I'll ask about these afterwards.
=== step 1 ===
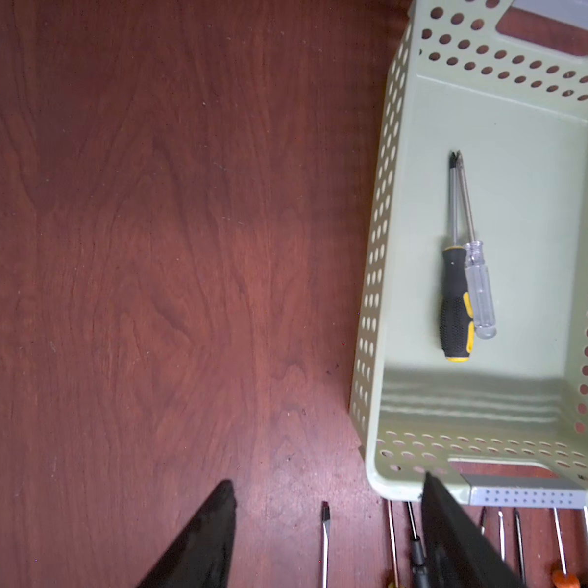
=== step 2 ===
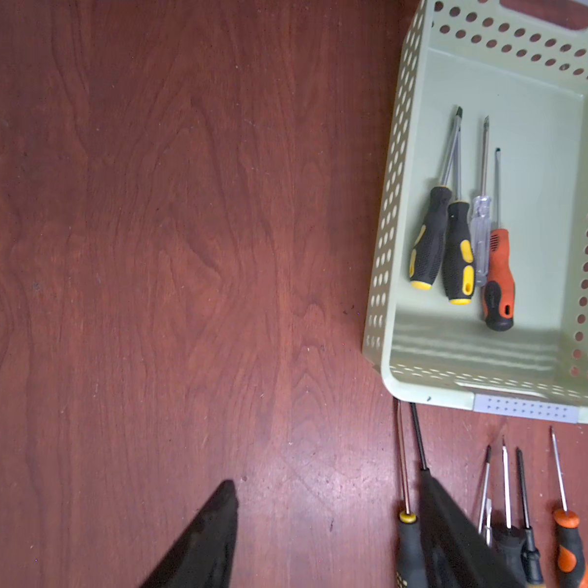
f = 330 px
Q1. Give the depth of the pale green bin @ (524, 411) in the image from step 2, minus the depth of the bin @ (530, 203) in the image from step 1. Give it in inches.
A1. -2.7 inches

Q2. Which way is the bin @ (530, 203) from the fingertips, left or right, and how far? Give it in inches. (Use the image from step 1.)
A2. right 6.8 inches

